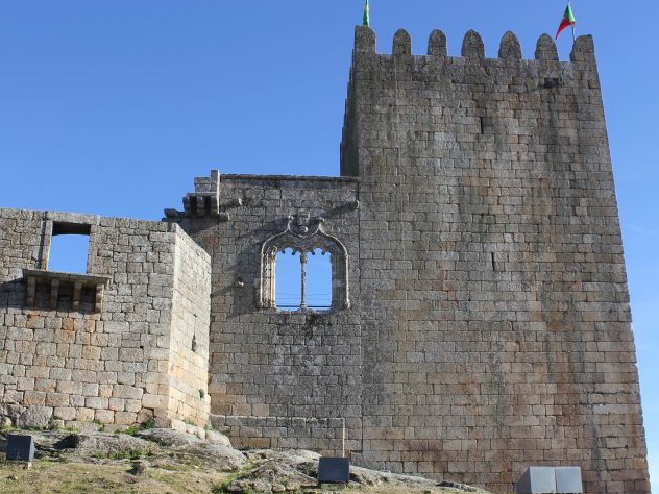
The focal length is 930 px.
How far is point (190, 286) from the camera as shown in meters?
17.4

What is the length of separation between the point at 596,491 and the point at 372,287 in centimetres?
576

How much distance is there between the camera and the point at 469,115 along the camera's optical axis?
65.9 feet

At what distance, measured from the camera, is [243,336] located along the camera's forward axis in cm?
1800

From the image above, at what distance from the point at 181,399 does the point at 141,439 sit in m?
1.83

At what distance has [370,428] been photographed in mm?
17487

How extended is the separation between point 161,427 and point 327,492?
3641mm

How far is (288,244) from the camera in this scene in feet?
61.4

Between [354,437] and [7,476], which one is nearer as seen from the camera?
[7,476]

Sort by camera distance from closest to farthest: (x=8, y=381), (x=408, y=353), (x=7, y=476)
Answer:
(x=7, y=476)
(x=8, y=381)
(x=408, y=353)

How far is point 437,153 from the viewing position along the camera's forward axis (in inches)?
774

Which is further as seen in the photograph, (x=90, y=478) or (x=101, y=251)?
(x=101, y=251)

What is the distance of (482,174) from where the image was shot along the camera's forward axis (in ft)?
64.4

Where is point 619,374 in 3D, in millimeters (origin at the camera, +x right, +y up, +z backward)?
(5724, -2517, -18276)

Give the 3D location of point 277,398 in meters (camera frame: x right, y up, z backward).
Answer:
(-0.98, -2.87, -17.58)

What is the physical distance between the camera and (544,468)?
14.3m

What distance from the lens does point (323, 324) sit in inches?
715

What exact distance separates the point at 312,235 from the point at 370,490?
6.52m

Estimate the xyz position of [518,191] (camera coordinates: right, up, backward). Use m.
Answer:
(3.97, 1.17, -19.57)

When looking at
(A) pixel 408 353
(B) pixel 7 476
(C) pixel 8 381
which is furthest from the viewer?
(A) pixel 408 353

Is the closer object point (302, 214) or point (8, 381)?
point (8, 381)

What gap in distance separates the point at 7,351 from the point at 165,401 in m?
2.72

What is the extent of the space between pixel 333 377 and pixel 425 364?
1831mm
